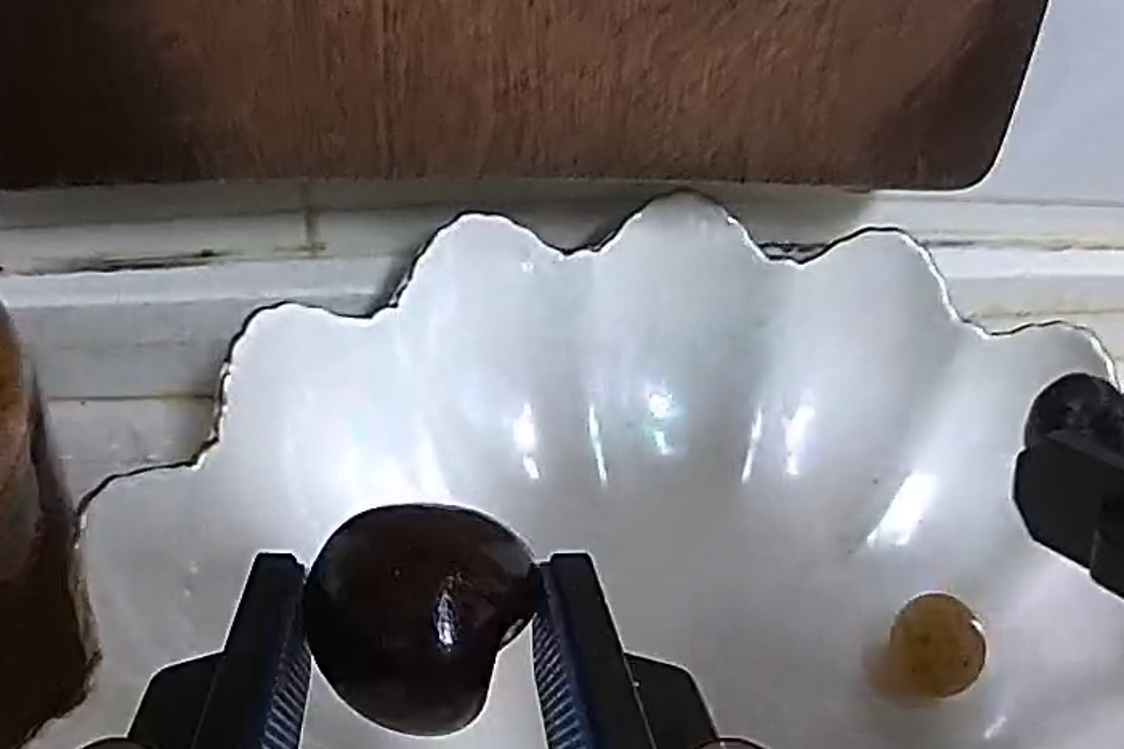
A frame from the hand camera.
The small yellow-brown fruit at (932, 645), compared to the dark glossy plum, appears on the right side in the image.
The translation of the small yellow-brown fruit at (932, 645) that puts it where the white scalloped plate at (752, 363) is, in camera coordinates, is 3.5 cm left, 7.1 cm up and 5.5 cm forward.
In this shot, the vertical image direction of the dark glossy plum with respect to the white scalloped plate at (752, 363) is down.
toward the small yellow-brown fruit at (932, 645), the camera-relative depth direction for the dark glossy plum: farther
